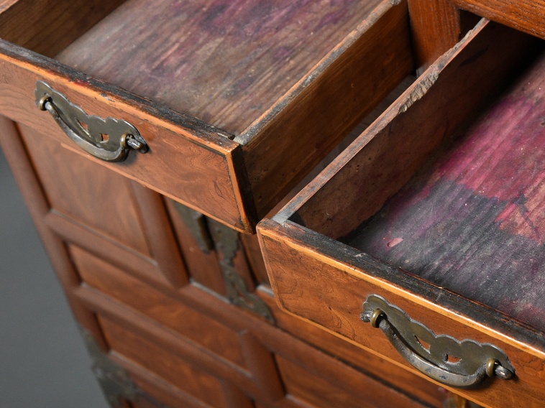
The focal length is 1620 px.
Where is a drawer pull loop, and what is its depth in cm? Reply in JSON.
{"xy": [436, 348], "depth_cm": 80.1}
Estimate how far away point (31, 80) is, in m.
0.901
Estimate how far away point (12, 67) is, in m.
0.905
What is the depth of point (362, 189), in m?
0.865
